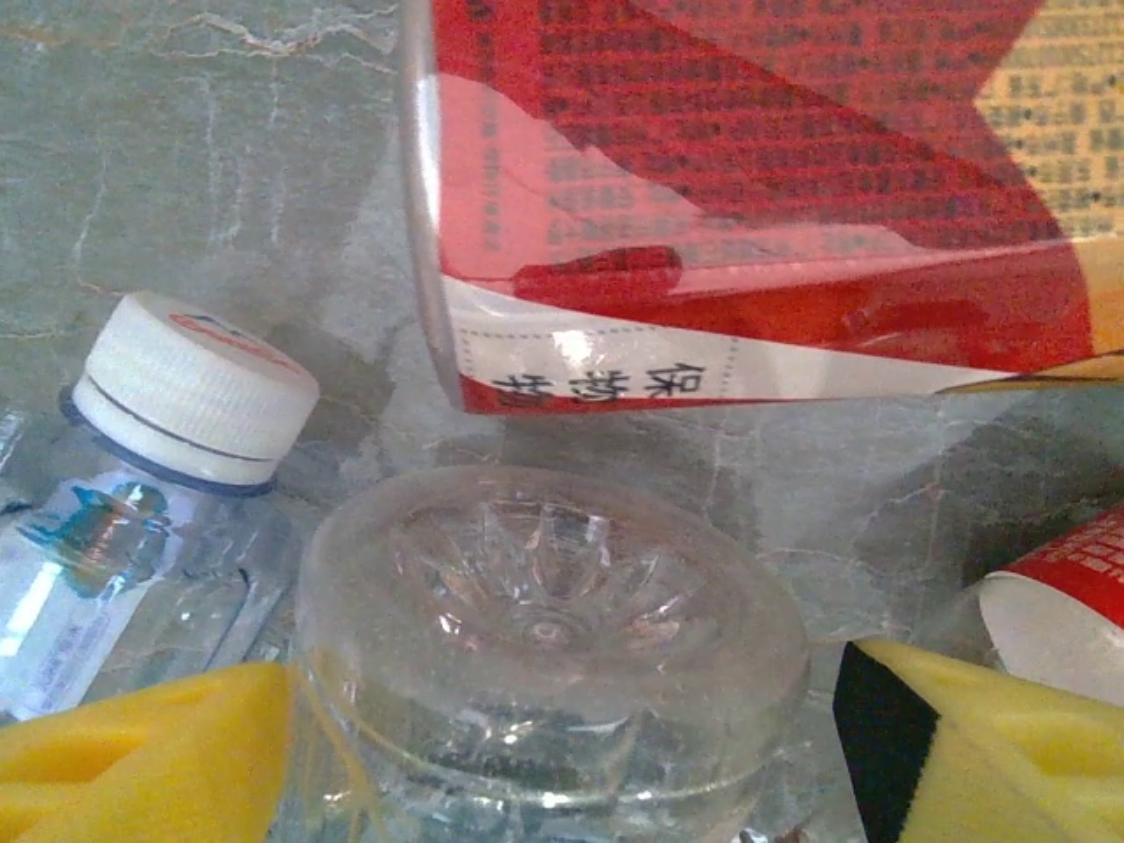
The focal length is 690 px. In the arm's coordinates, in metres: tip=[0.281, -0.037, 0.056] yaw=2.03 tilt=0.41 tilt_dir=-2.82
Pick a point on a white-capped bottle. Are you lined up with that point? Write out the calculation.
White-capped bottle: pixel (146, 571)
Going straight down, the gripper lands at: (552, 590)
Offset right in the image ≈ -0.057 m
Offset up in the image ≈ 0.015 m
Image right, in the arm's axes = (cos(yaw), sin(yaw)) = (cos(2.03), sin(2.03)) = (-0.443, 0.896)
Image up, in the arm's axes = (-sin(yaw), cos(yaw)) = (-0.896, -0.443)
Move = offset right × image right + offset up × image up = -0.057 × (-0.443, 0.896) + 0.015 × (-0.896, -0.443) = (0.012, -0.058) m
Goal = tip + move = (0.281, -0.037) + (0.012, -0.058) = (0.293, -0.095) m
Distance to move = √(0.012² + (-0.058)²) = 0.059 m
Lined up (within 0.02 m)? 0.059 ≥ 0.02, so no
